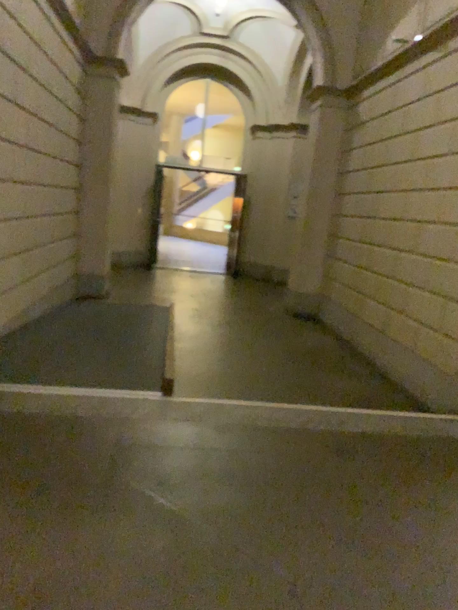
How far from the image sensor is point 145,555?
5.01 ft

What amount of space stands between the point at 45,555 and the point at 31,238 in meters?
3.38

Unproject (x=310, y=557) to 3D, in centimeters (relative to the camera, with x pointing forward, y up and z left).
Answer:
(160, -81, -26)

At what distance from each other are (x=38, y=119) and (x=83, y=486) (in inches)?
137

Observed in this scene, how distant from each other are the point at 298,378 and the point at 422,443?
2050mm

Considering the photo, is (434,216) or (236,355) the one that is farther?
(236,355)

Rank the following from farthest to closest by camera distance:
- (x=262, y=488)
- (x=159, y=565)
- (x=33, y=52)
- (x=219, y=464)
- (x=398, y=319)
(x=398, y=319)
(x=33, y=52)
(x=219, y=464)
(x=262, y=488)
(x=159, y=565)

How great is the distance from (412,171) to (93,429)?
3.70 m

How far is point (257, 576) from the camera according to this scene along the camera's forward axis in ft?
4.90

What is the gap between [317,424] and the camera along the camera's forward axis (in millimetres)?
2619

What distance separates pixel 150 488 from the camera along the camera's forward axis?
188 centimetres

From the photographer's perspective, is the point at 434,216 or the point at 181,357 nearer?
the point at 434,216

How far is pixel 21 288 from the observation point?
4.25 meters

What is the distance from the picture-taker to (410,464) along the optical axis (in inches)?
90.2

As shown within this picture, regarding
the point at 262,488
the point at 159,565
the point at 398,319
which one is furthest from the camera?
the point at 398,319

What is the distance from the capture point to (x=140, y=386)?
306 centimetres

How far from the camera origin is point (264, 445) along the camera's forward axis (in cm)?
231

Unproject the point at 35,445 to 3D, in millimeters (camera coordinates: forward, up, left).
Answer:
(2102, -605, 789)

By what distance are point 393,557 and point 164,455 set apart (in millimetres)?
950

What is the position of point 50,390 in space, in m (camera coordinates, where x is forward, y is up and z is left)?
(2.70, -0.49, 0.94)

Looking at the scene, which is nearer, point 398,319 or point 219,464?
point 219,464

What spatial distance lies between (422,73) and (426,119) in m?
0.47

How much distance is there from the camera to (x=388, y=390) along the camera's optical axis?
14.6 feet
